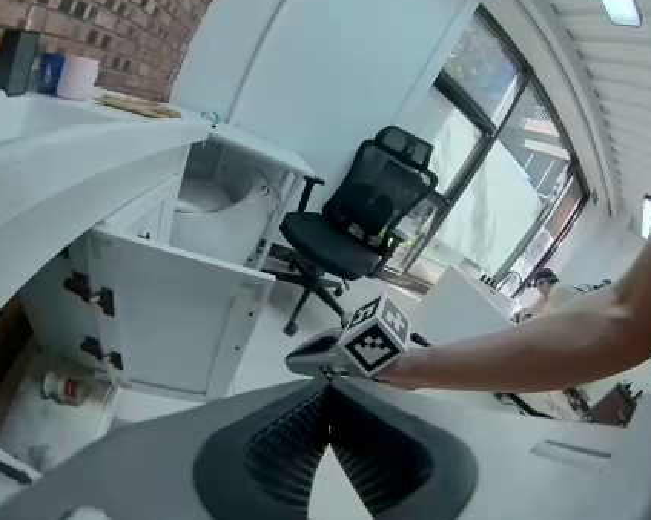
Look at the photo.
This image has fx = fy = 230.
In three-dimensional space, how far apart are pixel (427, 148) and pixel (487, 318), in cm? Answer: approx. 126.5 centimeters
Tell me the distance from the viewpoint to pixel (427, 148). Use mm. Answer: approx. 1187 millimeters
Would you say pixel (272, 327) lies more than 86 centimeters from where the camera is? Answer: yes
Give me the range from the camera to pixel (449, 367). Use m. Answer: approx. 0.248 meters
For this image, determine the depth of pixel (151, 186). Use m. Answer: approx. 0.381 meters
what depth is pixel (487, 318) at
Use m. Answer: approx. 1.471 meters
